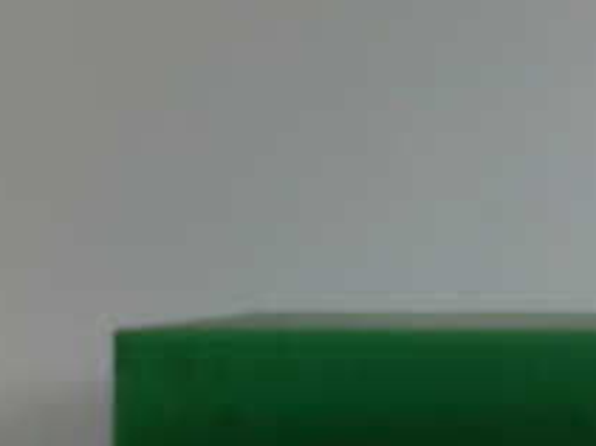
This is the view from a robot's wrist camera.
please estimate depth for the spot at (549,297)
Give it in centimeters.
16.8 cm.
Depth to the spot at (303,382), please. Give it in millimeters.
83 mm.
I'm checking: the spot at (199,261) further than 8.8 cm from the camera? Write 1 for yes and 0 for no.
1
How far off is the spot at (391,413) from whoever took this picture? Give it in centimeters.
8.3 cm.
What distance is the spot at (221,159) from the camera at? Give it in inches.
6.8 in.
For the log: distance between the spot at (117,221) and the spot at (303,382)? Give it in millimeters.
93 mm.
